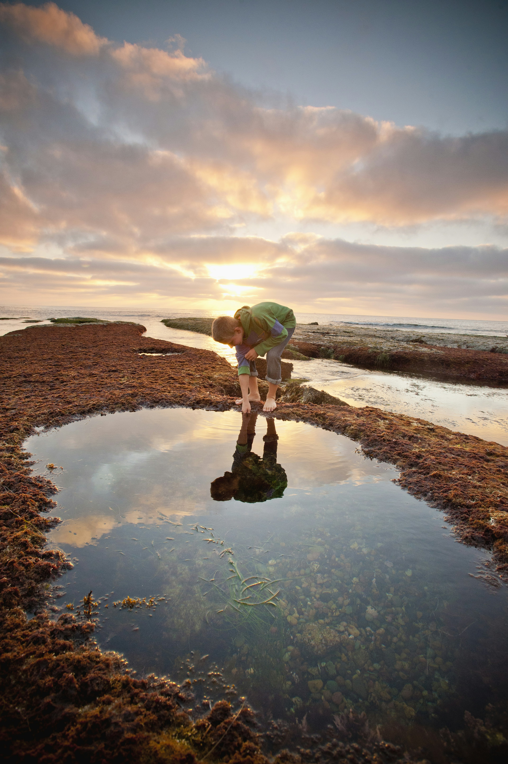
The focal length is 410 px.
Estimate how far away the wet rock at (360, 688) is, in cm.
84.8
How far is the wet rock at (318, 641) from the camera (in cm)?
96.5
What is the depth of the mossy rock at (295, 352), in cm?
553.1
